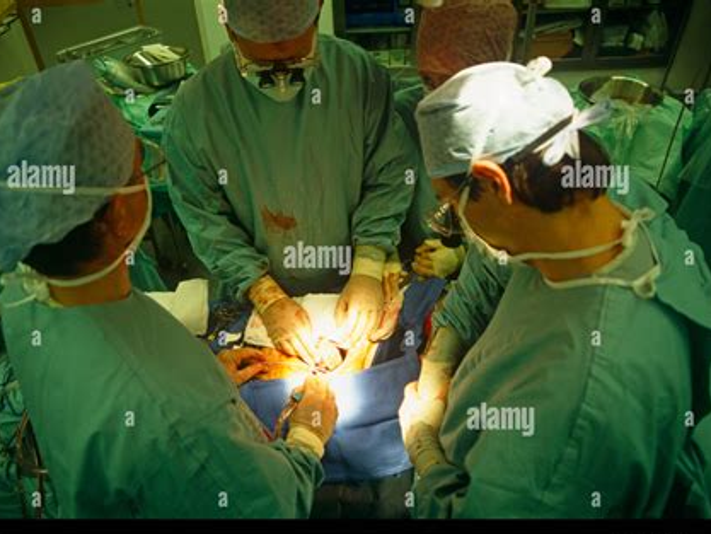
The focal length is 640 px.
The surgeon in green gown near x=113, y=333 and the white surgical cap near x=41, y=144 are 24.3 cm apart.
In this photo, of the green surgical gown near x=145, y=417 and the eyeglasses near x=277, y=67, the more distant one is the eyeglasses.
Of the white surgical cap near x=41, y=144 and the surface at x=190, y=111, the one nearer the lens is the white surgical cap near x=41, y=144.
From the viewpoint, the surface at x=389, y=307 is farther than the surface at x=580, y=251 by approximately 57.0 cm.
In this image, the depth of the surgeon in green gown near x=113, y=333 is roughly 81.0 cm.
